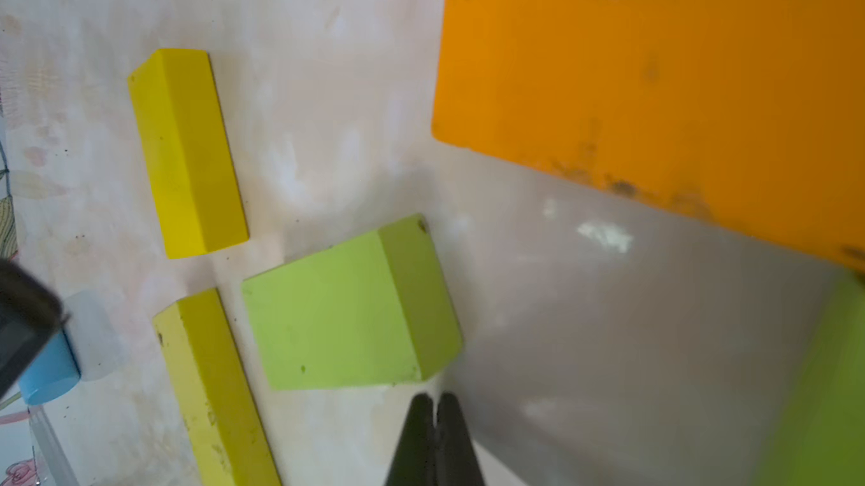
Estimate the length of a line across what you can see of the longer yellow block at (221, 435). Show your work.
Actual size ≈ 2.7 cm
Endpoints: (192, 445), (261, 422)
Apparent size = √((261 - 192)² + (445 - 422)²) = 73 px
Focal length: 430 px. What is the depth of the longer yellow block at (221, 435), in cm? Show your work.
Depth = focal length · actual size / apparent size = 430 · 2.7 / 73 = 15.9 cm
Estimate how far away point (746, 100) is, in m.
0.048
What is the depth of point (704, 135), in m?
0.050
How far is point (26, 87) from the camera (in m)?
0.281
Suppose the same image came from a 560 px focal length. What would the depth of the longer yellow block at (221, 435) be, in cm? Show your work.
Depth = focal length · actual size / apparent size = 560 · 2.7 / 73 = 20.7 cm
